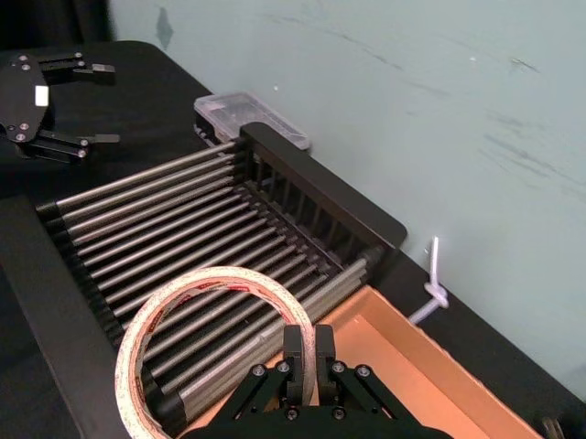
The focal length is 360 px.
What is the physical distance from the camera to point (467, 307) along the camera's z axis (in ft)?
1.23

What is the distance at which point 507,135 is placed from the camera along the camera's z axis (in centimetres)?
29.0

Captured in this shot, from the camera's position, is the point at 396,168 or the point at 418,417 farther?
the point at 396,168

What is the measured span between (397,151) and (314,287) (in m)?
0.17

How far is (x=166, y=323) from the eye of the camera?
29.8 cm

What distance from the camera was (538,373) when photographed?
13.04 inches

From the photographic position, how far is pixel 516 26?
0.26 m

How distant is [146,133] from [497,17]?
1.422ft

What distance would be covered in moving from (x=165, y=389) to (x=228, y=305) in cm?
8.2

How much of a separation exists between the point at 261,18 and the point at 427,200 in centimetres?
30.5

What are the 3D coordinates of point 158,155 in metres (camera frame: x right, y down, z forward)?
(-0.179, -0.090, 0.471)

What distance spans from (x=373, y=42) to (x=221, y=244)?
24.9 cm

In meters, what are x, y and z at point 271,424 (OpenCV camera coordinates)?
(-0.008, 0.064, 0.114)

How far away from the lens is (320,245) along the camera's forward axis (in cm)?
37.2

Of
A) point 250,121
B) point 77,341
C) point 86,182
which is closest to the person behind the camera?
point 77,341

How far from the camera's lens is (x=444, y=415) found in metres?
0.29

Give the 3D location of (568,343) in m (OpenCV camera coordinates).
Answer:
(0.245, 0.107, 0.321)

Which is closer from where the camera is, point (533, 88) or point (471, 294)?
point (533, 88)

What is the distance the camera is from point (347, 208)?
319 millimetres

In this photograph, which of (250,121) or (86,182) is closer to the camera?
(86,182)

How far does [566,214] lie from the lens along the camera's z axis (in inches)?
11.08

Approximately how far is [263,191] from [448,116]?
20.9 centimetres

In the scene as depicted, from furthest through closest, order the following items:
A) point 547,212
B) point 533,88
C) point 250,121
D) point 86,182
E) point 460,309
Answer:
point 250,121
point 86,182
point 460,309
point 547,212
point 533,88
